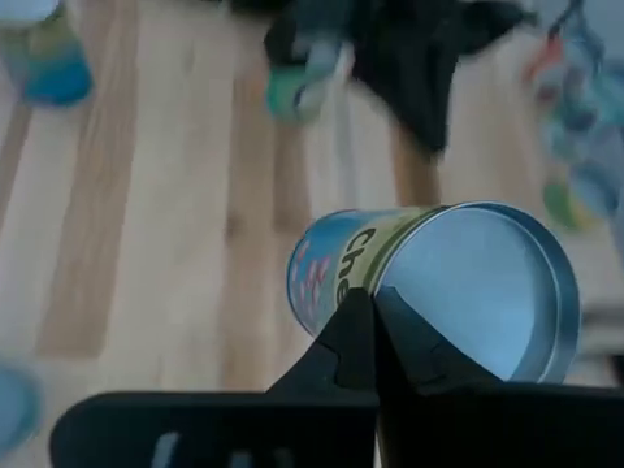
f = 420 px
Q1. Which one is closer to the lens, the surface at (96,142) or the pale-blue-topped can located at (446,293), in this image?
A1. The pale-blue-topped can located at (446,293), it seems.

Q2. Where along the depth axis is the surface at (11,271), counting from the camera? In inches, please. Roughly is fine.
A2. 13 inches from the camera.

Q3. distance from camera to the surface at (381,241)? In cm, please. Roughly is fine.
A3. Looks like 11 centimetres.

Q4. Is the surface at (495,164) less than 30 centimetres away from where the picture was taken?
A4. no

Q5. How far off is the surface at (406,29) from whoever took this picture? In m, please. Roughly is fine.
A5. I'd say 0.25 metres.

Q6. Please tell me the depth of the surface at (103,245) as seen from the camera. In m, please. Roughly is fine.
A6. That's 0.36 metres.

